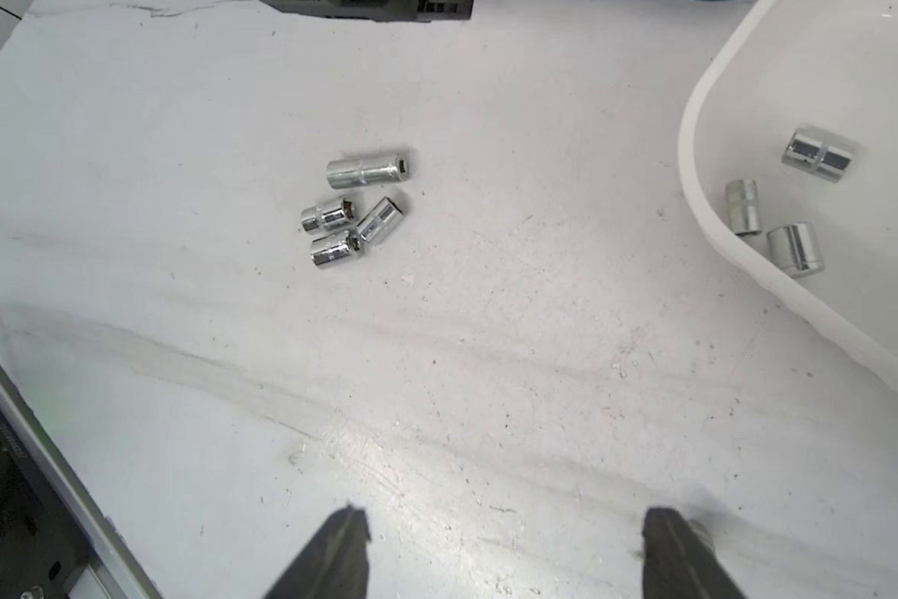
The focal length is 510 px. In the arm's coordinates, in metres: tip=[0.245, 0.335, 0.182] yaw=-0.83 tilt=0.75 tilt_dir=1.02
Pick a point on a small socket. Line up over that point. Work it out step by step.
Small socket: at (334, 212)
Spot straight below the gripper: (592, 445)
Error right in the picture ≈ -0.148 m
Error up in the picture ≈ 0.119 m
Picture right, in the arm's axes = (cos(yaw), sin(yaw)) = (cos(-0.83), sin(-0.83)) = (0.675, -0.738)
Picture up, in the arm's axes = (-sin(yaw), cos(yaw)) = (0.738, 0.675)
Move = error right × picture right + error up × picture up = -0.148 × (0.675, -0.738) + 0.119 × (0.738, 0.675) = (-0.012, 0.190) m
New position = tip + move = (0.245, 0.335) + (-0.012, 0.190) = (0.233, 0.525) m
Distance to move = √((-0.012)² + 0.190²) = 0.190 m
Lined up to begin with (within 0.02 m)? 0.190 ≥ 0.02, so no
